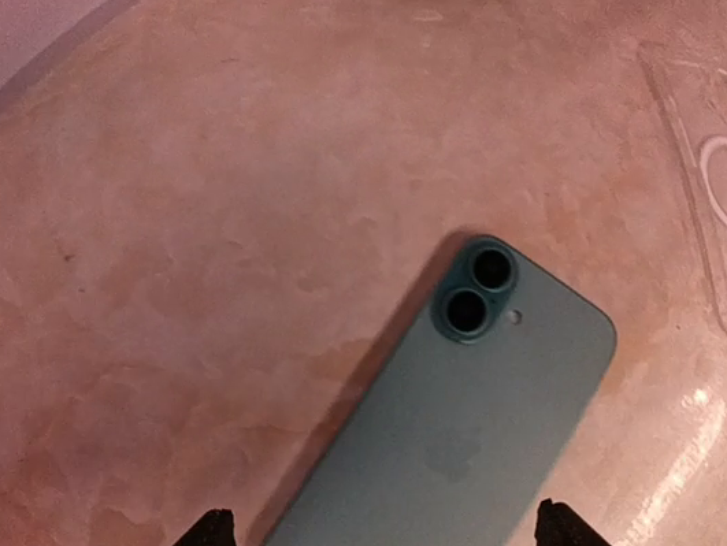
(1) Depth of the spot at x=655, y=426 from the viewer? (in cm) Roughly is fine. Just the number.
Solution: 16
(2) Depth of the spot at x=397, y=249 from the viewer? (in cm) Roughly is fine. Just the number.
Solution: 17
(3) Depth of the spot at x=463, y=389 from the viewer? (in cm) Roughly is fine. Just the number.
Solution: 16
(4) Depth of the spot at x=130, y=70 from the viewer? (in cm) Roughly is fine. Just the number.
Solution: 19
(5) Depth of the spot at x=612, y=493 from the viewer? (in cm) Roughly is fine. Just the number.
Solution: 15
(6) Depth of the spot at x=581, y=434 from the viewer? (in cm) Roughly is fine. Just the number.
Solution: 16
